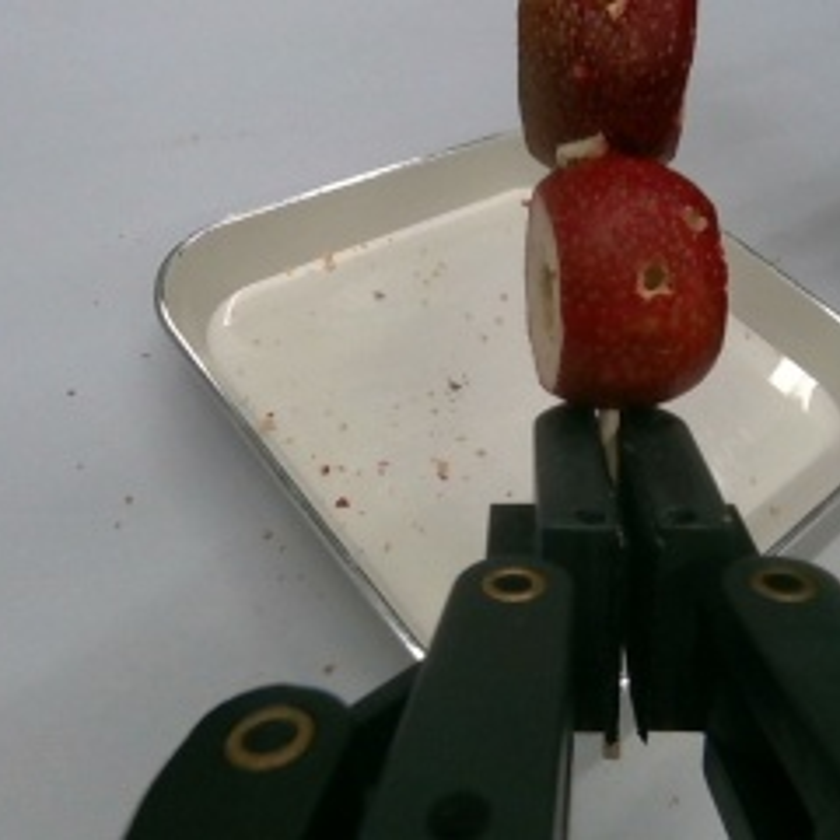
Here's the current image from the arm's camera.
Question: width of the red fruit seen at (624, 257)?
Answer: 0.025m

